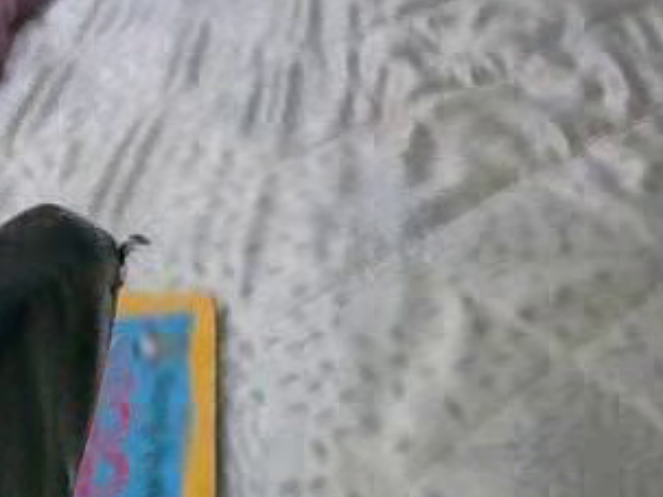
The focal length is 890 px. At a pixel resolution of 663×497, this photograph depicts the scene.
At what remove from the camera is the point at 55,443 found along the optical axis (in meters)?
0.08

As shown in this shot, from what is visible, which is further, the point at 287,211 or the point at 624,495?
the point at 287,211

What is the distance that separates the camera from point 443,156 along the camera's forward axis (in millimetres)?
501

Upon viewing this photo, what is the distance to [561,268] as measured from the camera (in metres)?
0.43

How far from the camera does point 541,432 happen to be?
350 mm

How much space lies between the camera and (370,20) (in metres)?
0.64

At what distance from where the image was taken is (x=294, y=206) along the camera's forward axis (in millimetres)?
459

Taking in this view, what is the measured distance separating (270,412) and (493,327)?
0.353ft

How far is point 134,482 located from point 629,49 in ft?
1.53

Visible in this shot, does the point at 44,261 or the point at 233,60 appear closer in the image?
the point at 44,261

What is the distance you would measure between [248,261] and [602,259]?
17.2 cm

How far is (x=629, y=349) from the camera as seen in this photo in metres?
0.39

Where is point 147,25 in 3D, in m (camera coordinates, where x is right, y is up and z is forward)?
(-0.128, 0.156, 0.620)

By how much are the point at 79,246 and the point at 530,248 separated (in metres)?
0.37

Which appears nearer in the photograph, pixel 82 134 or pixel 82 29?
pixel 82 134

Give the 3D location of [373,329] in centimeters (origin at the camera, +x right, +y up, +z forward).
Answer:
(1.8, -3.5, 39.0)

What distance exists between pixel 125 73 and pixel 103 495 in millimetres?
326

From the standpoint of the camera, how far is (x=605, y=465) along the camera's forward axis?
13.29 inches

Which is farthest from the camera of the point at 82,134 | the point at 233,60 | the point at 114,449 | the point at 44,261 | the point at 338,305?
the point at 233,60

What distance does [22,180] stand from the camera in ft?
1.54

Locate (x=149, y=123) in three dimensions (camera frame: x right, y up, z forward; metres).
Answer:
(-0.106, 0.073, 0.518)

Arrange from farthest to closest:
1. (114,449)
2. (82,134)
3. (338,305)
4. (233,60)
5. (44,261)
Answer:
(233,60) → (82,134) → (338,305) → (114,449) → (44,261)

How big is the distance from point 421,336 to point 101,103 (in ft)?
0.86
